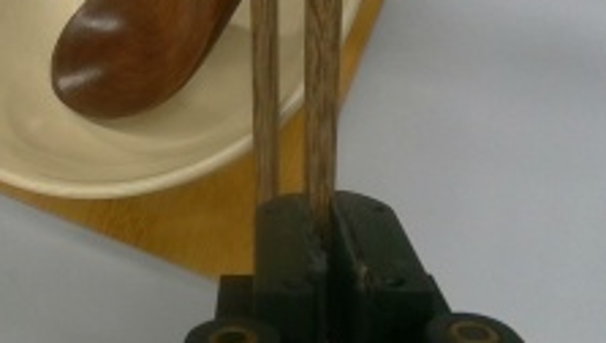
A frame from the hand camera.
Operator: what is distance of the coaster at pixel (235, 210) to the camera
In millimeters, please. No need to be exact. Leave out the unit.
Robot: 188
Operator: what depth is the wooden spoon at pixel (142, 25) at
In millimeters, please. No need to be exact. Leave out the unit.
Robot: 165
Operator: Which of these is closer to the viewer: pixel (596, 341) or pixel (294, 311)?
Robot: pixel (294, 311)
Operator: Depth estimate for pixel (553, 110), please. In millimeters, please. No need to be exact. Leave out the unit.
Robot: 194
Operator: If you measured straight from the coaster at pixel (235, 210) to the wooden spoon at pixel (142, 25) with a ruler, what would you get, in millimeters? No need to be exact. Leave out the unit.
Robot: 63
